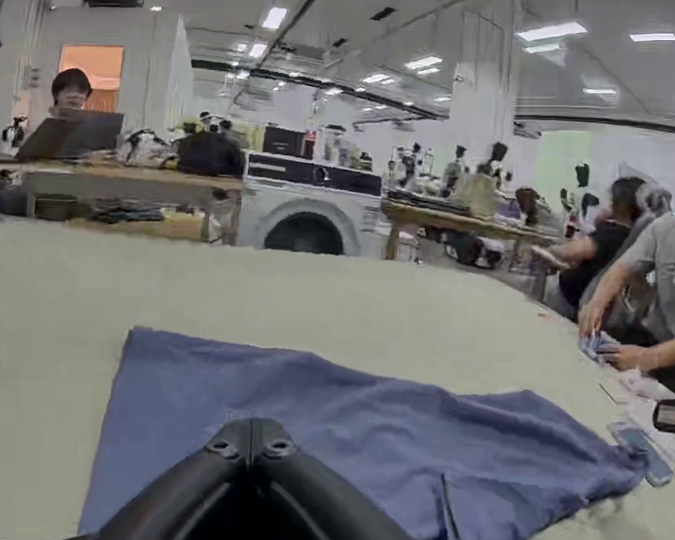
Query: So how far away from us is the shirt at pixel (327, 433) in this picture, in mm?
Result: About 377 millimetres
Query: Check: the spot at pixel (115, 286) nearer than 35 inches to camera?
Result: Yes
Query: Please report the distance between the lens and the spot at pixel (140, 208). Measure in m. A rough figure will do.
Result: About 1.76 metres
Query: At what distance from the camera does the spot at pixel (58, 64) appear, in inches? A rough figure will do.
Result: About 162 inches
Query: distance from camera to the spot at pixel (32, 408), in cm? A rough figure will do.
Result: About 26 centimetres
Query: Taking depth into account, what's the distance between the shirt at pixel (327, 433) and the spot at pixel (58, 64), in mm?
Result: About 6736 millimetres
